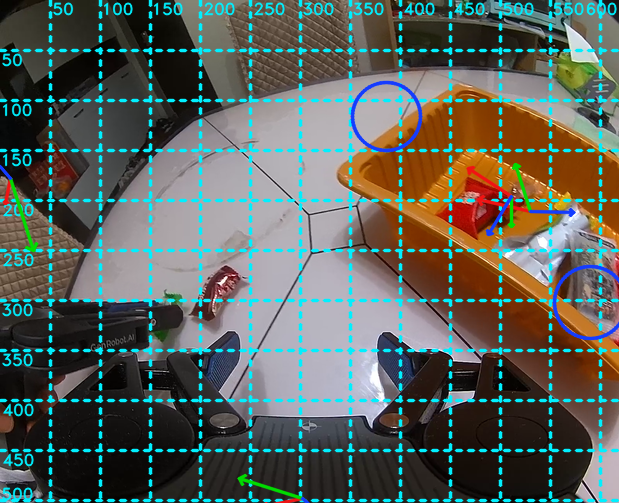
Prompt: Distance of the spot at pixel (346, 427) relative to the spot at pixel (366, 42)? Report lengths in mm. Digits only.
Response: 1392

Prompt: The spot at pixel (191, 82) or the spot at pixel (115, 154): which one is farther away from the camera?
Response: spot at pixel (191, 82)

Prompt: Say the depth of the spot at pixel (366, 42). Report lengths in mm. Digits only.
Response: 968

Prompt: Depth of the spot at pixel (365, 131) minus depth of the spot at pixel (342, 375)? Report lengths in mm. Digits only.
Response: 144

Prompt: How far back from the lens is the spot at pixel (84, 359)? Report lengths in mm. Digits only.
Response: 107

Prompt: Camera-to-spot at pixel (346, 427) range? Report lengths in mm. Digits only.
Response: 55

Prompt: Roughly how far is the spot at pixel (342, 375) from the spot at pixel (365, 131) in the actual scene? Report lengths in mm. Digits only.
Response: 280

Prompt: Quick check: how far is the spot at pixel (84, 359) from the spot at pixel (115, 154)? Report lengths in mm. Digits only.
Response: 2493

